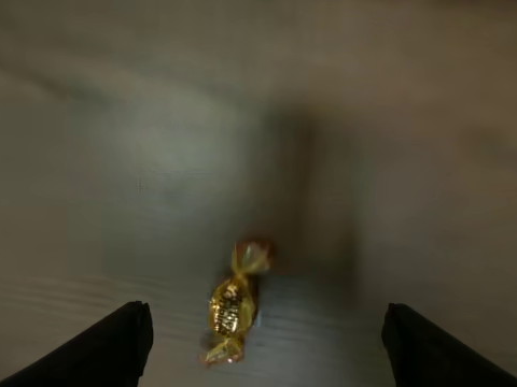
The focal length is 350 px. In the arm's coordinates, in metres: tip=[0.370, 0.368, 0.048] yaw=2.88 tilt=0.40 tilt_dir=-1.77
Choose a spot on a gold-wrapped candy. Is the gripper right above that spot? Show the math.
Gold-wrapped candy: pixel (234, 299)
Where the gripper would land: (276, 255)
Error right in the image ≈ -0.015 m
Error up in the image ≈ -0.012 m
Image right, in the arm's axes = (cos(yaw), sin(yaw)) = (cos(2.88), sin(2.88)) = (-0.966, 0.259)
Image up, in the arm's axes = (-sin(yaw), cos(yaw)) = (-0.259, -0.966)
Move = error right · image right + error up · image up = -0.015 · (-0.966, 0.259) + (-0.012) · (-0.259, -0.966) = (0.018, 0.008) m
New position = tip + move = (0.370, 0.368) + (0.018, 0.008) = (0.388, 0.376) m
Length of the move = √(0.018² + 0.008²) = 0.01970 m
Lined up (within 0.02 m)? 0.01970 < 0.02, so yes
